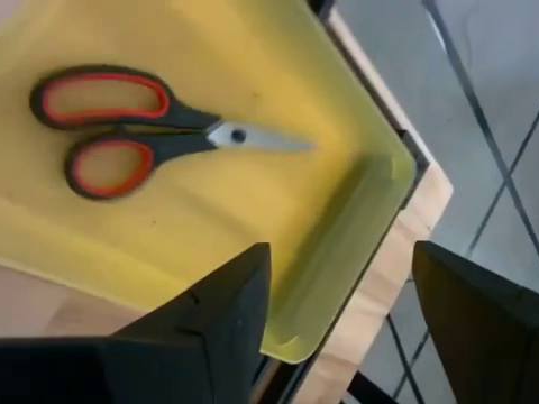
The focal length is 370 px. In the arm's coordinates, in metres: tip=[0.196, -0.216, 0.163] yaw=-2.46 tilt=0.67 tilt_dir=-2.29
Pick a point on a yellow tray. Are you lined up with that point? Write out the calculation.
Yellow tray: at (246, 60)
Where the gripper would land if it went straight down: (171, 175)
Error right in the image ≈ 0.058 m
Error up in the image ≈ 0.076 m
Image right, in the arm's axes = (cos(yaw), sin(yaw)) = (cos(-2.46), sin(-2.46)) = (-0.777, -0.630)
Image up, in the arm's axes = (-sin(yaw), cos(yaw)) = (0.630, -0.777)
Move = error right × image right + error up × image up = 0.058 × (-0.777, -0.630) + 0.076 × (0.630, -0.777) = (0.003, -0.096) m
Goal = tip + move = (0.196, -0.216) + (0.003, -0.096) = (0.199, -0.312) m
Length of the move = √(0.003² + (-0.096)²) = 0.096 m
Lined up (within 0.02 m)? 0.096 ≥ 0.02, so no
